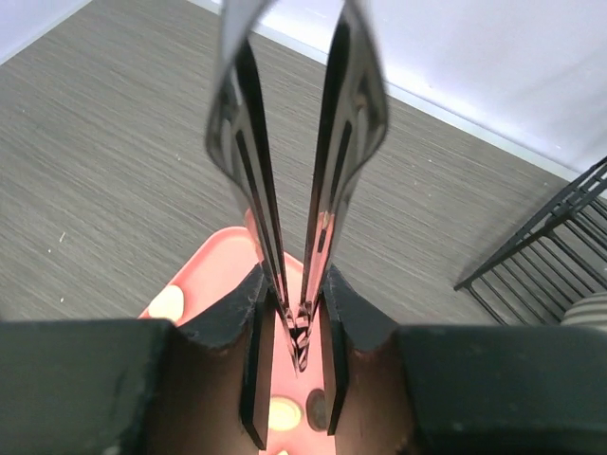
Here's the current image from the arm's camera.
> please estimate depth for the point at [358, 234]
0.397 meters
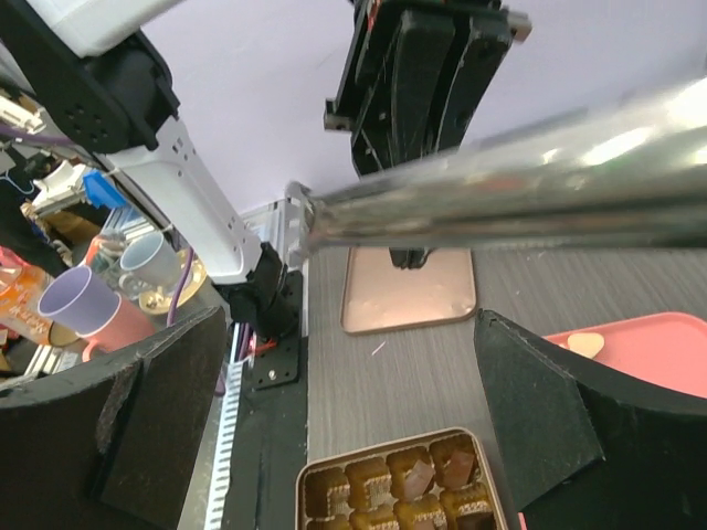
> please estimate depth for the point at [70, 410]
0.068 meters
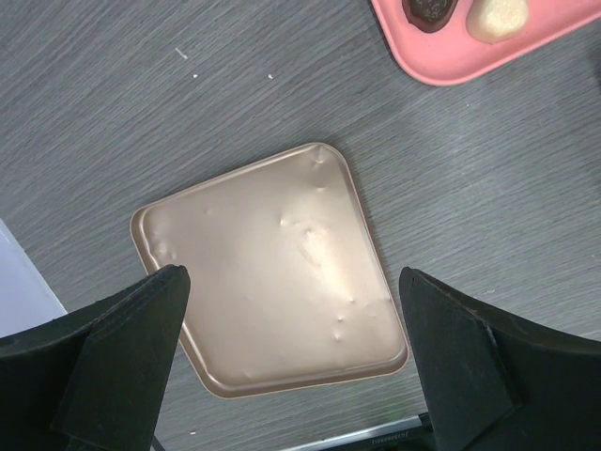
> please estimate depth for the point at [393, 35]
0.219 meters
